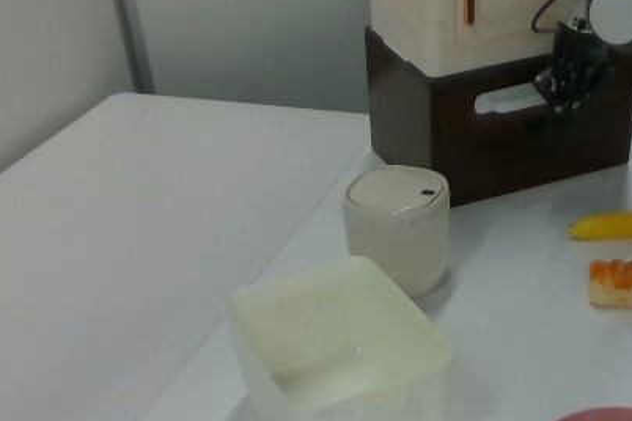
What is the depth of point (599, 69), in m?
1.375
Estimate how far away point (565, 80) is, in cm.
135.1
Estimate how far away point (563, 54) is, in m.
1.304
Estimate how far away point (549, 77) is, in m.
1.342
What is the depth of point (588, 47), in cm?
128.0
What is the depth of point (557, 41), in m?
1.308
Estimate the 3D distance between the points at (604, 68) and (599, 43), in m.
0.089
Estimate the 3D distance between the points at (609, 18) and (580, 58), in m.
0.194
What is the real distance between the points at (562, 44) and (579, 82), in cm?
8.4
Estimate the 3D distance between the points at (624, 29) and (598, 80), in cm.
27.9
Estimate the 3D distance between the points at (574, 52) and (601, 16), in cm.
18.3
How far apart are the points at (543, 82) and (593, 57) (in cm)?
7.6
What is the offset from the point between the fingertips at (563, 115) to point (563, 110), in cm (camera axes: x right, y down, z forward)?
-0.4, -0.3, -1.9
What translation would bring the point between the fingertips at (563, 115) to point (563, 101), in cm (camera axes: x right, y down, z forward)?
-0.8, -1.2, -3.7
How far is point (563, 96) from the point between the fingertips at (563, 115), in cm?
5.0
